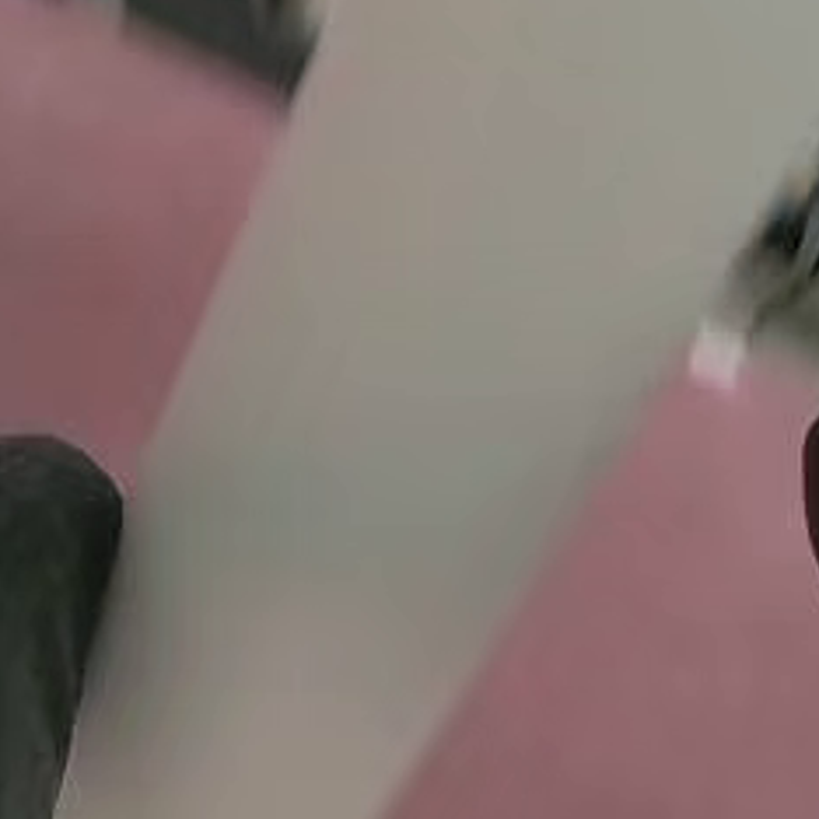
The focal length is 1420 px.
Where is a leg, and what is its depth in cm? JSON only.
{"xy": [572, 180], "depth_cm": 8.3}
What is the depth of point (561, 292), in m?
0.086
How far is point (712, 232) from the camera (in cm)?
8.5
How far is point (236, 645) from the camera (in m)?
0.098
